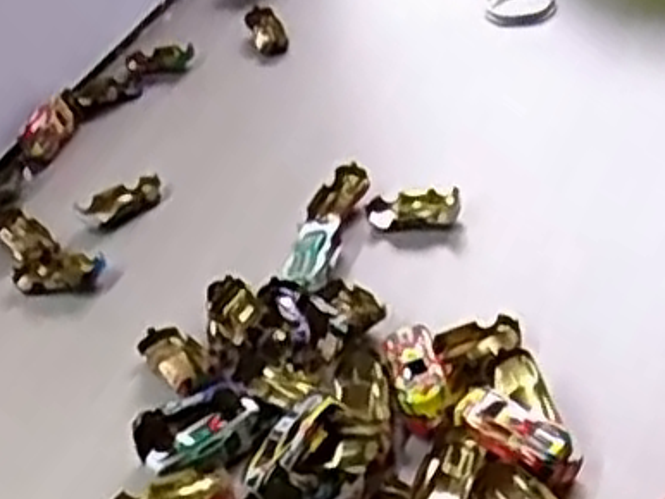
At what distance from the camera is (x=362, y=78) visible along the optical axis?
3.087ft

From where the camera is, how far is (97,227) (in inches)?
29.75

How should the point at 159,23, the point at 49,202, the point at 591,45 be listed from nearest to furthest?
the point at 49,202, the point at 591,45, the point at 159,23

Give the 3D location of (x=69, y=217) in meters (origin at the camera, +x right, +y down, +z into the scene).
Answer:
(-0.180, -0.021, 0.761)

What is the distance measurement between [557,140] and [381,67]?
0.168 meters

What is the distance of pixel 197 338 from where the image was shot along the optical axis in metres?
0.632

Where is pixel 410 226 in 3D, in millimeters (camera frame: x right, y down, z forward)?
(51, -15, 689)

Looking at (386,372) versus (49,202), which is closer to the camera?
(386,372)

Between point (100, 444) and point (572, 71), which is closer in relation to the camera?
point (100, 444)

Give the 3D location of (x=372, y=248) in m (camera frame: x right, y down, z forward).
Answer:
(0.027, 0.000, 0.688)

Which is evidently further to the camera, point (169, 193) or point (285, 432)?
point (169, 193)

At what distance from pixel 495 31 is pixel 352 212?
287mm

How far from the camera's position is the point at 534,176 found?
3.039 feet

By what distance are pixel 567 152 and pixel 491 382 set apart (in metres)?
0.406

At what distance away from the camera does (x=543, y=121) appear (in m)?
0.900

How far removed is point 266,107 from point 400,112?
13.1 centimetres

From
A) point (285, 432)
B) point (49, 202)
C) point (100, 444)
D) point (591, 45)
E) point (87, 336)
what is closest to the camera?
point (285, 432)

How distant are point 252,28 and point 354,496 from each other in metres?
0.549

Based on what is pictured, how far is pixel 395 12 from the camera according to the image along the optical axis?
969mm

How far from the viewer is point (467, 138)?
3.096 feet

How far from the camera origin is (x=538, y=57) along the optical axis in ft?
2.926

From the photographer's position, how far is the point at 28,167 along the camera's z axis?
824mm

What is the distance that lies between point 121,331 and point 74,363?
35mm
